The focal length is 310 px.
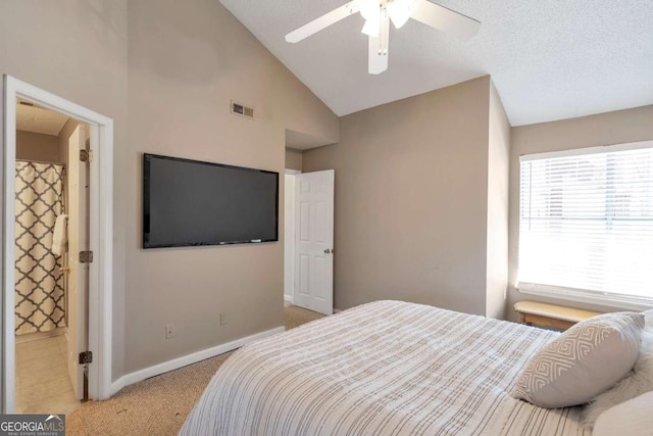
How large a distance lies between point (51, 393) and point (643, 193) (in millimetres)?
5313

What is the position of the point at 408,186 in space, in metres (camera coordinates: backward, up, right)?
(-3.63, 0.37, 0.96)

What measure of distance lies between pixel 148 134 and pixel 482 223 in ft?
10.3

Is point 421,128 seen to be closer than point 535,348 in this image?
No

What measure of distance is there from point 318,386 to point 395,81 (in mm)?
3204

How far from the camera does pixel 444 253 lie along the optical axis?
3.33m

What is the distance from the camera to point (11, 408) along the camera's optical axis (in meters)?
1.56

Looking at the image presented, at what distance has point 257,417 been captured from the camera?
1.21 meters

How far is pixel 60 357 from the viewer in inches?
118

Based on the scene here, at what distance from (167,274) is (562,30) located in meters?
3.74

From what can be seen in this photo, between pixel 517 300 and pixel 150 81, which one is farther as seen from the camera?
pixel 517 300

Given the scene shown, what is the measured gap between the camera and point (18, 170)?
3309 mm

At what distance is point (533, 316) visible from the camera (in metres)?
3.16

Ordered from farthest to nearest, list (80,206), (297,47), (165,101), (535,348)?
1. (297,47)
2. (165,101)
3. (80,206)
4. (535,348)

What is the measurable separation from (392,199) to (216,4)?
8.94 feet

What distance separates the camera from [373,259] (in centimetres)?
397

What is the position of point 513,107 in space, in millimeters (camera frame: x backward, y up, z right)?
(-3346, 1184, 2012)

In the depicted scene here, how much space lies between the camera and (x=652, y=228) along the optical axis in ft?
9.46

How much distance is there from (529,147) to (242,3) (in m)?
3.39

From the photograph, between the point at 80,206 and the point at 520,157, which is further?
the point at 520,157

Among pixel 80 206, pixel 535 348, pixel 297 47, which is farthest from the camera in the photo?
pixel 297 47

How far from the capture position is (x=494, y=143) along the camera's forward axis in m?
3.17

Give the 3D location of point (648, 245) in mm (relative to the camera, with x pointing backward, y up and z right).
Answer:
(-2898, -256, 2996)
